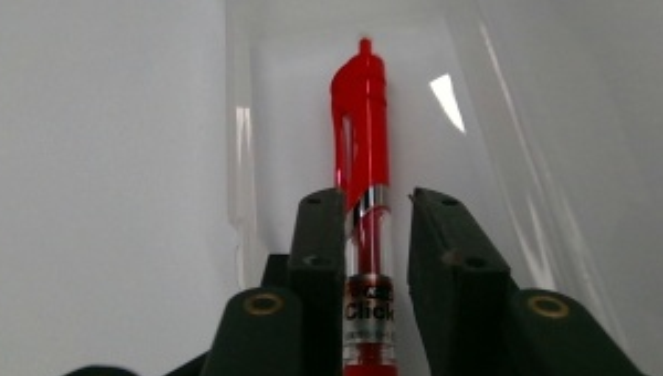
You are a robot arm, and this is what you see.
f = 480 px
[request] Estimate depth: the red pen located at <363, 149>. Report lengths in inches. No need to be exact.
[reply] 4 in
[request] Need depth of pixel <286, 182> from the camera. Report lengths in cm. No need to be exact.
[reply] 14 cm
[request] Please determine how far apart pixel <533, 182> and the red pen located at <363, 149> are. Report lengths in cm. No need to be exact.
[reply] 5 cm
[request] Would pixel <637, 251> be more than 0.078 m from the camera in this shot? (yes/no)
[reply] yes
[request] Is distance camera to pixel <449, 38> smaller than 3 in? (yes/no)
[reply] no
